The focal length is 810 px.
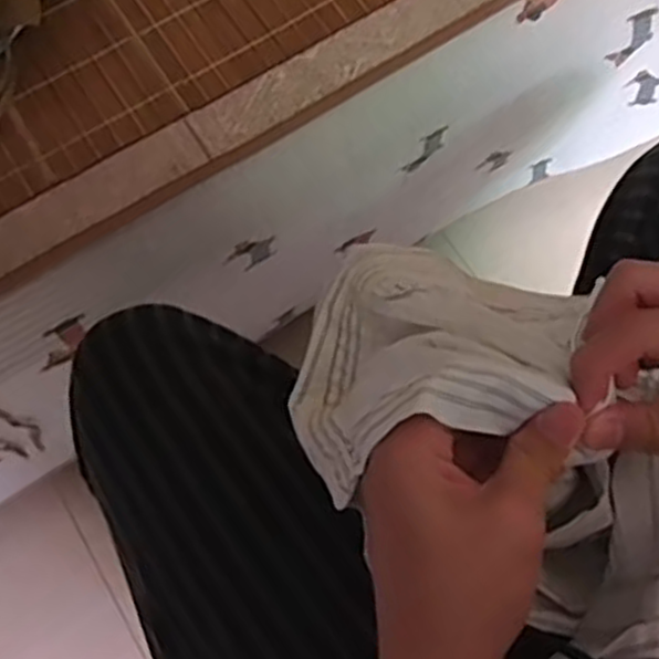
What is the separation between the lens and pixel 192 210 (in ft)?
2.181

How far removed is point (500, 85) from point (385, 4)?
148mm

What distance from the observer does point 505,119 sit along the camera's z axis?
815 mm

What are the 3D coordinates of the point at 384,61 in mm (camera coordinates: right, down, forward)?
(46, -224, 653)

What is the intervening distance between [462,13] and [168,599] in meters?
0.502

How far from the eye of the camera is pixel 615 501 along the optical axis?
0.427 meters

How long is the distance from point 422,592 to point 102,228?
0.421 meters

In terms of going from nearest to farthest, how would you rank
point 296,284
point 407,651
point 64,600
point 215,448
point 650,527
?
point 407,651 → point 650,527 → point 215,448 → point 296,284 → point 64,600

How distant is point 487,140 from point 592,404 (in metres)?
0.551

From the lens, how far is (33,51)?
0.666m

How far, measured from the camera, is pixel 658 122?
0.998 meters

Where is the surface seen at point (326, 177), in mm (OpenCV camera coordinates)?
(-2, -137, 713)

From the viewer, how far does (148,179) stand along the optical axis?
63.5 cm

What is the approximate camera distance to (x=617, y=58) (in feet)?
2.613

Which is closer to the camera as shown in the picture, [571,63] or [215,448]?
[215,448]

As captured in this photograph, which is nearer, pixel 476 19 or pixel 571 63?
pixel 476 19

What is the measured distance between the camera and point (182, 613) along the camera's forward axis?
0.475 meters

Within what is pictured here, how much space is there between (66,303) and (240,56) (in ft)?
0.814

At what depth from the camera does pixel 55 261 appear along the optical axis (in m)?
0.635

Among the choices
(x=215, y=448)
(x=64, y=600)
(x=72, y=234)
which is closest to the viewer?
(x=215, y=448)

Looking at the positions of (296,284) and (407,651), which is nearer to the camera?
(407,651)

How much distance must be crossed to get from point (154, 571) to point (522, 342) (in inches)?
10.30

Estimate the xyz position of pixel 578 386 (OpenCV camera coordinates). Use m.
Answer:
(0.105, 0.023, 0.338)
